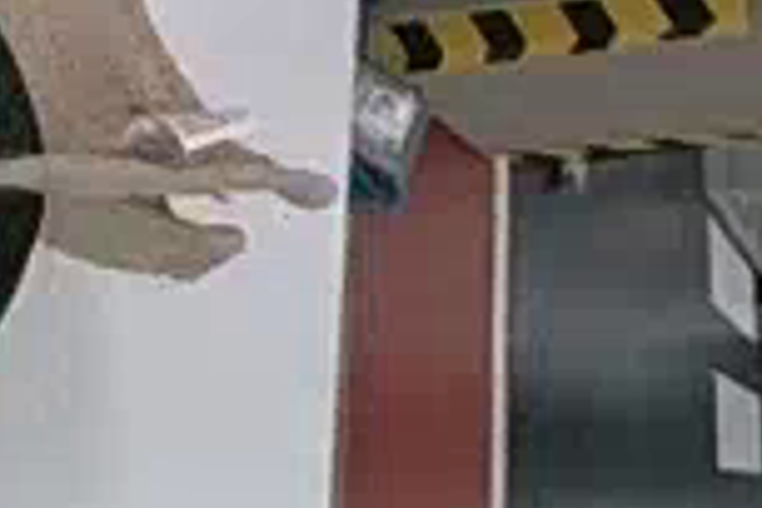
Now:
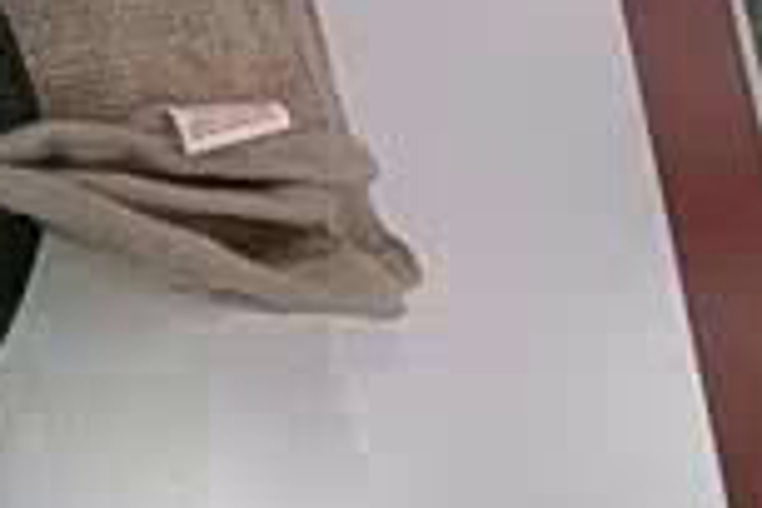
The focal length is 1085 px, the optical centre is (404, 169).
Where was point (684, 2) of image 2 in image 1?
[451, 301]
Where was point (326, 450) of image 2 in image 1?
out of view
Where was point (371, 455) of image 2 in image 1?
out of view
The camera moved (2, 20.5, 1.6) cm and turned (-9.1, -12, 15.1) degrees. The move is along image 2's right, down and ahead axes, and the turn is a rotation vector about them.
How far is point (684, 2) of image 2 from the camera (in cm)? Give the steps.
Match in image 1: (451, 301)
Lens distortion: small
Corrected for the turn = (451, 301) rotated by (9.1, 12, -15.1) degrees = (692, 83)
Shift in y = 83 - 2 = 81 px
Pixels from centre = 83 - 169 = -86 px
Depth = (focal length * move down - pixels from centre * move ahead) / shift = (1085 * 20.5 - (-86) * 1.6) / 81 = (22242.5 - (-137.6)) / 81 = 22380.1 / 81 = 276.3 cm
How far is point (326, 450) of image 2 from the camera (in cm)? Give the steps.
Match in image 1: out of view, so can't triangulate
Depth by eye: about 26.4 cm
